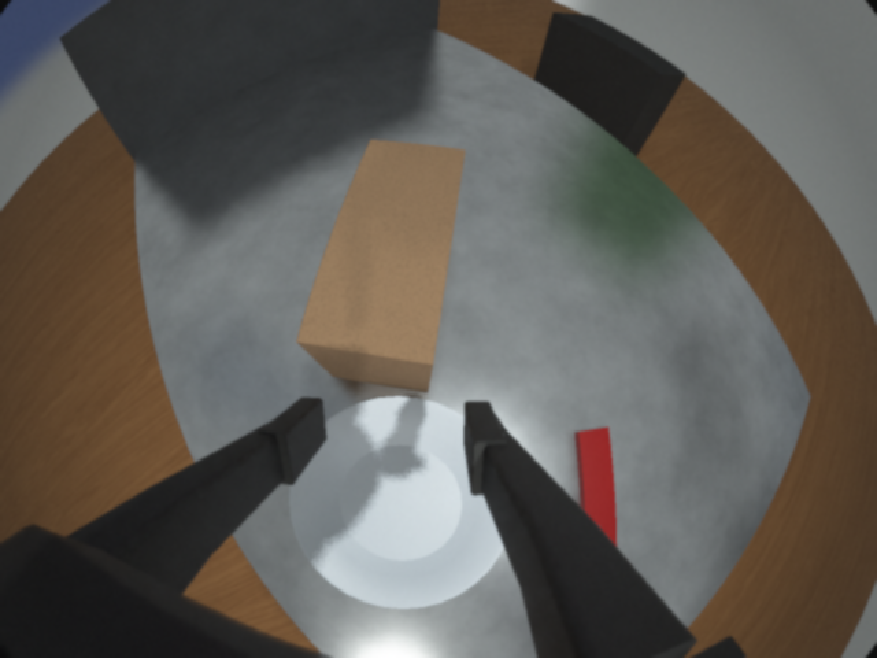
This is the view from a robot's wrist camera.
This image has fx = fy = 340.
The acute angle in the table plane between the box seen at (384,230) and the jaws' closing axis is 82 deg.
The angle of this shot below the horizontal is 69 deg.
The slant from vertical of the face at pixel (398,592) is 60 deg.
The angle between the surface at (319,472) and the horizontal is 30 deg.
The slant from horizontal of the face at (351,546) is 22 deg.
